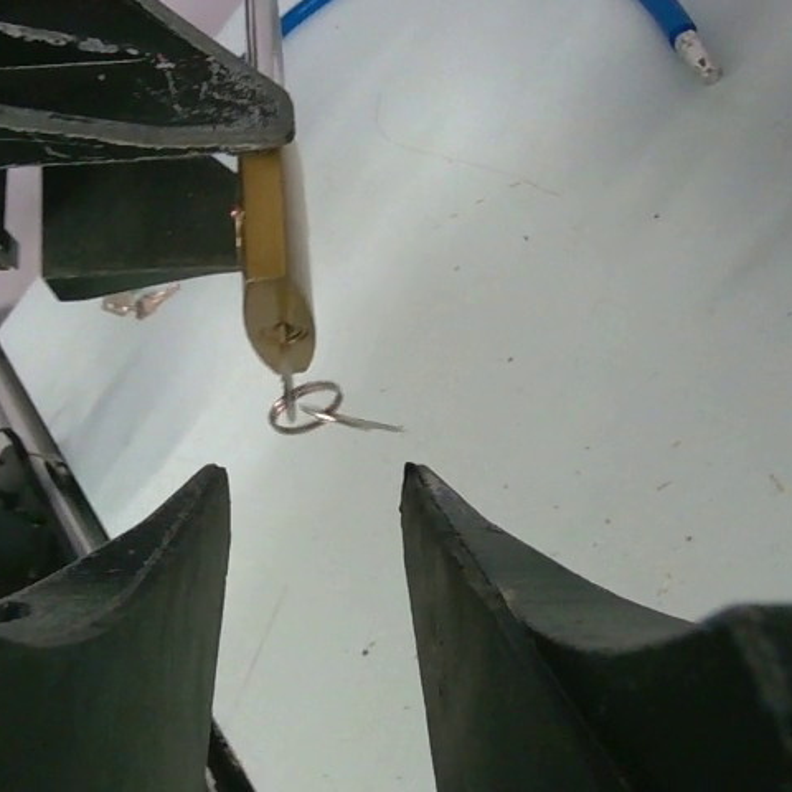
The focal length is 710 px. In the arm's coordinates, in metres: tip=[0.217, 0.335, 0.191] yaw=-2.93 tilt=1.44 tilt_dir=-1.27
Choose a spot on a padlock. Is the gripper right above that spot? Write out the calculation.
Padlock: pixel (279, 249)
Spot straight below the gripper: (573, 628)
Gap right in the picture ≈ 0.008 m (as if seen from straight overhead; perspective puts the point's pixel left of the landing spot)
Gap up in the picture ≈ 0.041 m
Picture right, in the arm's axes = (cos(yaw), sin(yaw)) = (cos(-2.93), sin(-2.93)) = (-0.978, -0.210)
Picture up, in the arm's axes = (-sin(yaw), cos(yaw)) = (0.210, -0.978)
Move = gap right * picture right + gap up * picture up = 0.008 * (-0.978, -0.210) + 0.041 * (0.210, -0.978) = (0.001, -0.042) m
New position = tip + move = (0.217, 0.335) + (0.001, -0.042) = (0.218, 0.293) m
Distance to move = sqrt(0.001^2 + (-0.042)^2) = 0.042 m
Lined up (within 0.02 m)? 0.042 >= 0.02, so no
